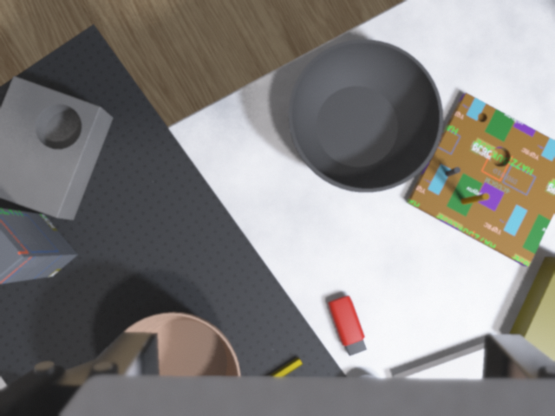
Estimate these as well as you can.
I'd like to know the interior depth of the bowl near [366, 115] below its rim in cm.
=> 4.0 cm
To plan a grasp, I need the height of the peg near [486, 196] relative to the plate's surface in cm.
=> 4.5 cm
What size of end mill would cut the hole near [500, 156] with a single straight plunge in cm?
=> 1.8 cm
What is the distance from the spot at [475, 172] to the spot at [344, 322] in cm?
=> 17.5 cm
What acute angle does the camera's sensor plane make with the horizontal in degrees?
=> 5°
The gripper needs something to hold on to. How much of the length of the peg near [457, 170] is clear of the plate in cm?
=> 2.3 cm
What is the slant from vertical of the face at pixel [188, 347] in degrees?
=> 90°
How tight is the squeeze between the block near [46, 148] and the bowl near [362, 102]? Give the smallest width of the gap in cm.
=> 15.3 cm
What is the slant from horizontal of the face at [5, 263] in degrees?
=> 1°
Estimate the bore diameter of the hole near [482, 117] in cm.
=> 0.9 cm
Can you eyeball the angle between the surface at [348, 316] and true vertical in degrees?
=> 89°
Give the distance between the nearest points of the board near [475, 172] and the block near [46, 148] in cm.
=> 27.1 cm
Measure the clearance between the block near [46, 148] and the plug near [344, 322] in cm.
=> 23.2 cm
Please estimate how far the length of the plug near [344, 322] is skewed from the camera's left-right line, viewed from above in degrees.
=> 71°
